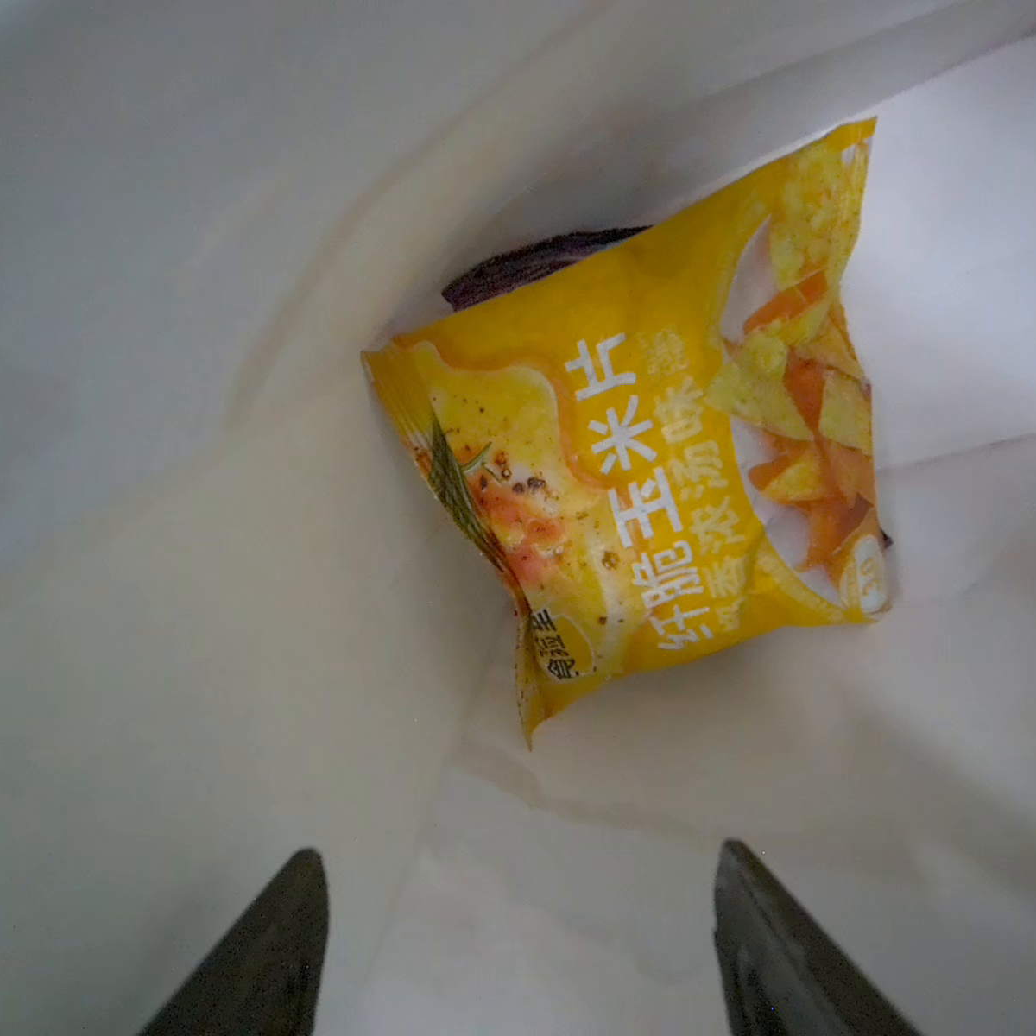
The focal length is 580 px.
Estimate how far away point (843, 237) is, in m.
0.14
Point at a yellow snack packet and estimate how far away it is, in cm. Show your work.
Location: (630, 415)
Opposite edges: (619, 243), (785, 624)
Span in the image = sqrt((785 - 619)^2 + (624 - 243)^2) = 416 px
True span ≈ 10.3 cm
Depth = focal length * true span / span in the image = 580 * 10.3 / 416 = 14.4 cm
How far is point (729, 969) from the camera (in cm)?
8.5
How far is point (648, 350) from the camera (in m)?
0.15
